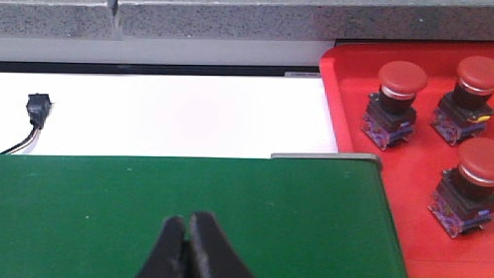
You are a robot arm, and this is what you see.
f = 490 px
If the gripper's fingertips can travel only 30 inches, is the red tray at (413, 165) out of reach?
No.
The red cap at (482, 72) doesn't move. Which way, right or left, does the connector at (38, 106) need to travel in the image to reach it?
Right.
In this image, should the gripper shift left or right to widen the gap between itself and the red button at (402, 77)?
Left.
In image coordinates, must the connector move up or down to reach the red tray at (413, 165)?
Down.
